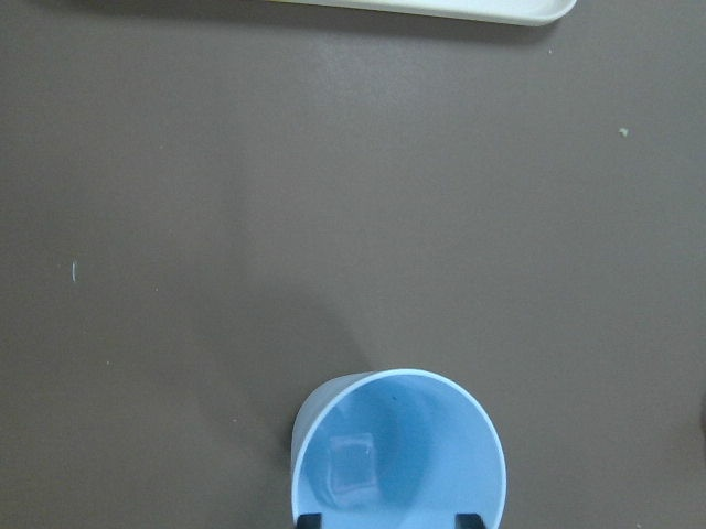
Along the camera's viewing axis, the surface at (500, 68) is 0.295 m out.
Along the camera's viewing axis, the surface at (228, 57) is 0.258 m out.
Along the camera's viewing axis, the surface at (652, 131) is 0.317 m out.
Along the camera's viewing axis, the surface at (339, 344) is 0.256 m out.
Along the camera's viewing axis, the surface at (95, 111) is 0.240 m out.
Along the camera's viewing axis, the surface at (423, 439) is 0.233 m out.
